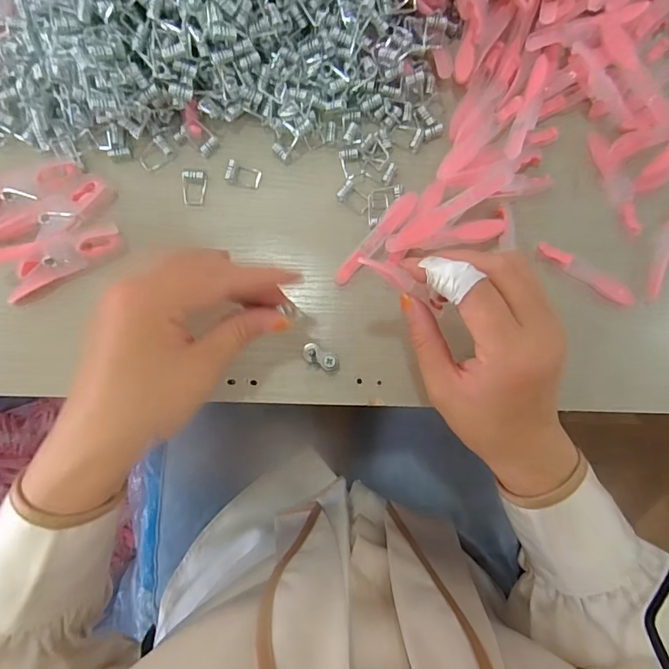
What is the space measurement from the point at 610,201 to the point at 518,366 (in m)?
0.187

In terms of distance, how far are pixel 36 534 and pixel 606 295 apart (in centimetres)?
36.9

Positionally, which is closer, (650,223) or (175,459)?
(650,223)

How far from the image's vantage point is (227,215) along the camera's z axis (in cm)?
31.4

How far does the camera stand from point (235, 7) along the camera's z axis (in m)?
0.281

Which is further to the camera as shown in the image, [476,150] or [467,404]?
[476,150]

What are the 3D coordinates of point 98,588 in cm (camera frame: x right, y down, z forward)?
(-15.0, 16.3, 29.3)

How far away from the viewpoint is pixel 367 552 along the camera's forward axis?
30.2 cm

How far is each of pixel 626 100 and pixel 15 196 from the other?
420 millimetres

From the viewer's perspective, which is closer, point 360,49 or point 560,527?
point 560,527

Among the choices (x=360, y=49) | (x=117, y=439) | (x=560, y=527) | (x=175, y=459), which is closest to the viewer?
(x=117, y=439)

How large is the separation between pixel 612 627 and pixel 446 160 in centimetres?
31.2

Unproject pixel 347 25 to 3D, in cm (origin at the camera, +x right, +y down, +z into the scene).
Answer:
(0.9, -19.7, 29.9)

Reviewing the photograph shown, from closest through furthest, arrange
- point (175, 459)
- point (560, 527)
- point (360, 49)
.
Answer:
point (560, 527), point (360, 49), point (175, 459)

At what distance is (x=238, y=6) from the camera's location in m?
0.281

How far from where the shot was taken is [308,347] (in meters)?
0.293

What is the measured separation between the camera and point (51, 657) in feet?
0.854

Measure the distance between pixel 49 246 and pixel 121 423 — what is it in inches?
5.51

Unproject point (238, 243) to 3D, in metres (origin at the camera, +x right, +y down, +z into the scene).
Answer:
(-0.064, -0.061, 0.312)

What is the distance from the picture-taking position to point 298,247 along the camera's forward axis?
0.316 metres

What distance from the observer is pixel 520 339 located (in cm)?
21.8

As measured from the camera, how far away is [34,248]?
0.287 meters

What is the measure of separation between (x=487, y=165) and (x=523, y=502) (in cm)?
21.9
